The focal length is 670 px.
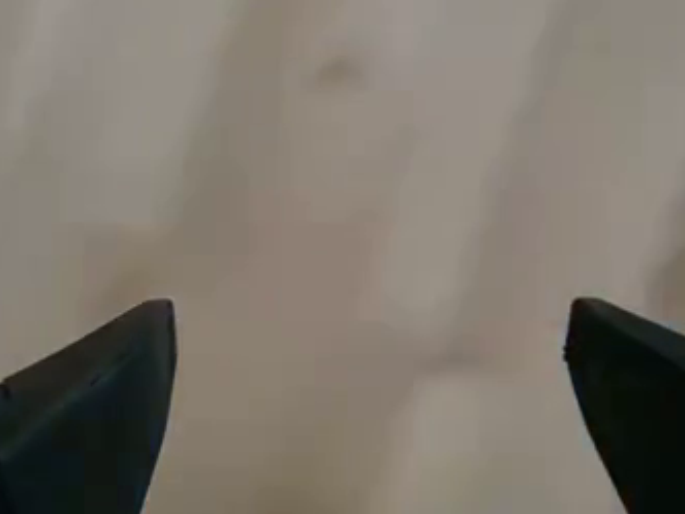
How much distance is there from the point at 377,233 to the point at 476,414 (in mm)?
103

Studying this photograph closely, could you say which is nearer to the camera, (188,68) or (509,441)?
(188,68)

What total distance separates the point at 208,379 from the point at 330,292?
0.072 m

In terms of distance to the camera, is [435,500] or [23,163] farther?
[435,500]

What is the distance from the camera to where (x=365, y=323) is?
326mm

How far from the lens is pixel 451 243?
32.5 centimetres

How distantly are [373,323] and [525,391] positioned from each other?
8.4cm

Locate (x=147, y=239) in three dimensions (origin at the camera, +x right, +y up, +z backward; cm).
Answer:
(-9.3, 0.8, -31.1)

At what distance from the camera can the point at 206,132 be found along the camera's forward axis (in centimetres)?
30.8

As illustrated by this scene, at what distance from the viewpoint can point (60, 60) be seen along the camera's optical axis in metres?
0.297

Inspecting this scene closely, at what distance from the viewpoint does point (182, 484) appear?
0.326 metres

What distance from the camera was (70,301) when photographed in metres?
0.311

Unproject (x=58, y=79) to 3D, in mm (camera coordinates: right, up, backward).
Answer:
(-131, 82, -298)

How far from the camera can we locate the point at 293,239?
1.042 ft

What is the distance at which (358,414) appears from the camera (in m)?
0.331

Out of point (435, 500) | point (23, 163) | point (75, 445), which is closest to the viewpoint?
point (75, 445)

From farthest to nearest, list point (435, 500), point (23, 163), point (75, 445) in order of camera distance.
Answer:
point (435, 500), point (23, 163), point (75, 445)

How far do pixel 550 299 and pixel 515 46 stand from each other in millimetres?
123

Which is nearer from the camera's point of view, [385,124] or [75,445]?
[75,445]

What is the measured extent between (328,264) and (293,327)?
0.115 feet

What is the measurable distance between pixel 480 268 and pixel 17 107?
0.231 meters

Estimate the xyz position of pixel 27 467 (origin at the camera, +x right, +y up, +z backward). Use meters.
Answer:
(-0.031, -0.021, -0.064)

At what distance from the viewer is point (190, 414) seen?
0.322m
